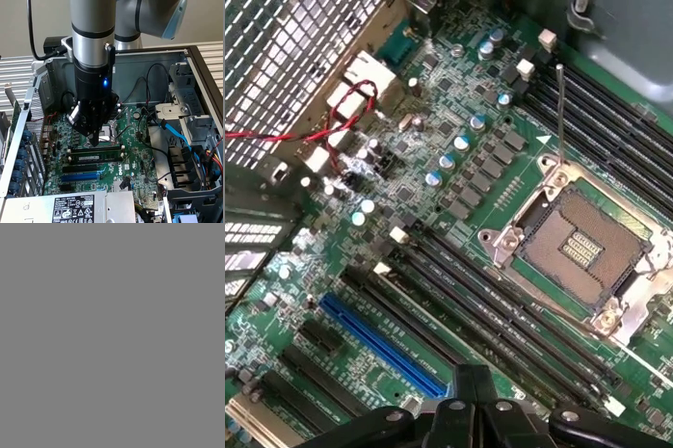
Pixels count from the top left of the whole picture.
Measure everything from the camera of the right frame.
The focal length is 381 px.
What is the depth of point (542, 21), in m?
0.219
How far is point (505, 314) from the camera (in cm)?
21.6
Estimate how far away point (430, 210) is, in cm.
22.5
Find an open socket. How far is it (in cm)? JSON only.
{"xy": [578, 245], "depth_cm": 21.7}
